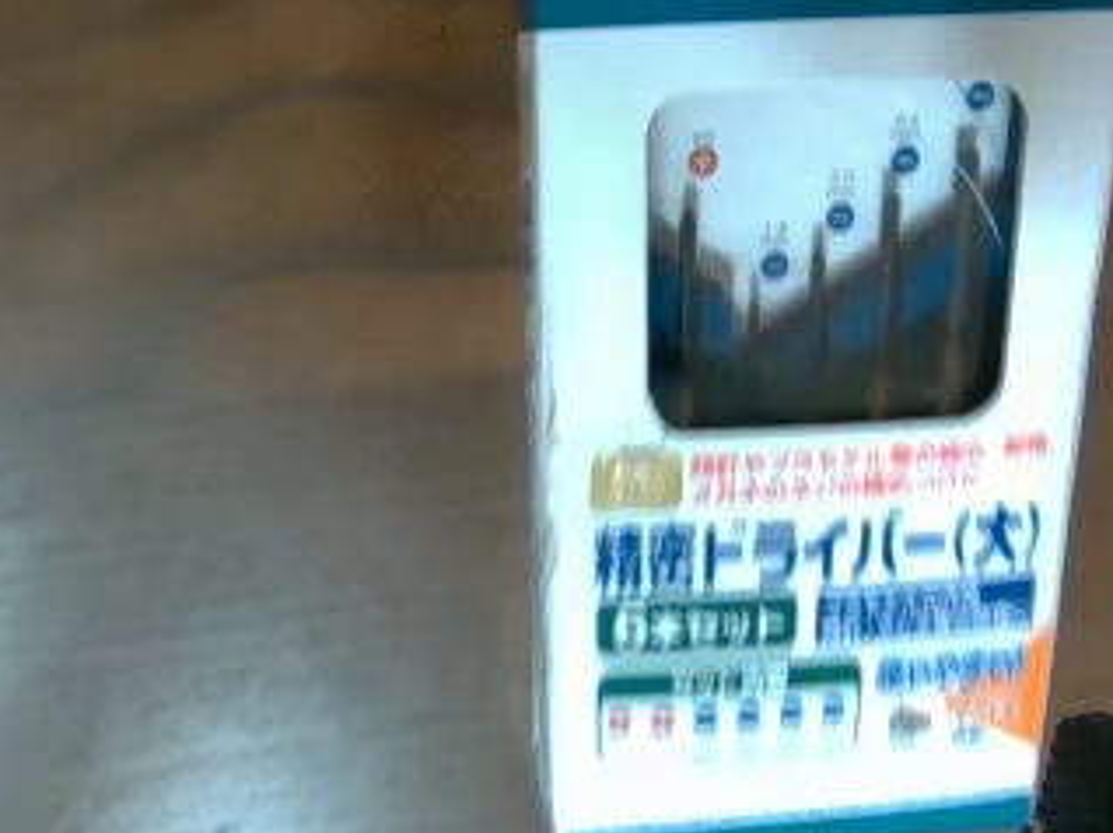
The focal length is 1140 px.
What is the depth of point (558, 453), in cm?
15.3
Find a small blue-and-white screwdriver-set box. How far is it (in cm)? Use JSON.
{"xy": [827, 36], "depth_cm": 13.9}
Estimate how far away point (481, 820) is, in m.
0.193
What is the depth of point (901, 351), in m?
0.158
